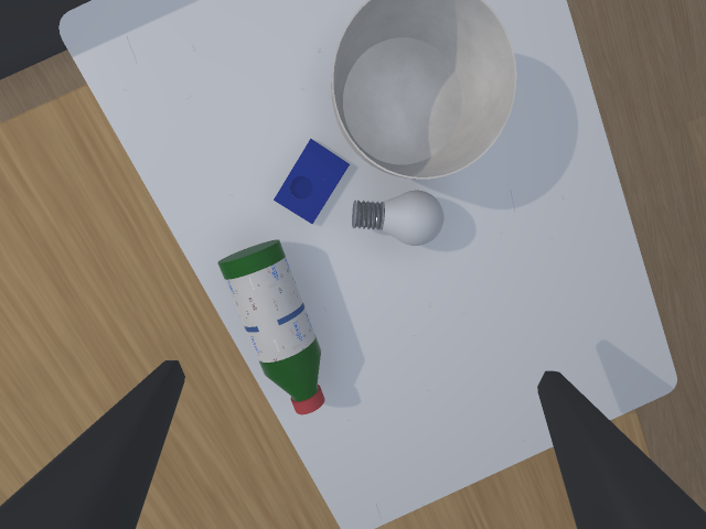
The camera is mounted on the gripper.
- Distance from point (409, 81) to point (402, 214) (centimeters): 12.0
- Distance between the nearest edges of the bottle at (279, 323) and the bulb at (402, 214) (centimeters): 6.4
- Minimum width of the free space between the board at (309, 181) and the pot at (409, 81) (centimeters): 1.5
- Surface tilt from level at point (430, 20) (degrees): 79
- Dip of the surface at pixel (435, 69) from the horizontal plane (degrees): 0
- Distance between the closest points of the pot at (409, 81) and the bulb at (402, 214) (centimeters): 1.5
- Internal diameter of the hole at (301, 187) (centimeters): 2.1
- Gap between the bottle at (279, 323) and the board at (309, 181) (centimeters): 2.9
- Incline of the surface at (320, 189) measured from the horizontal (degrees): 0
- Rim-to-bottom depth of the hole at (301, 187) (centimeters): 0.5
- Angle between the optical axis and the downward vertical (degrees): 13
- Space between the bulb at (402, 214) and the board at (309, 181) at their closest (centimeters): 2.3
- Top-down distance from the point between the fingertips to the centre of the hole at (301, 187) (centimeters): 5.4
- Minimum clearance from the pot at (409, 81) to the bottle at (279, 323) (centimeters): 10.0
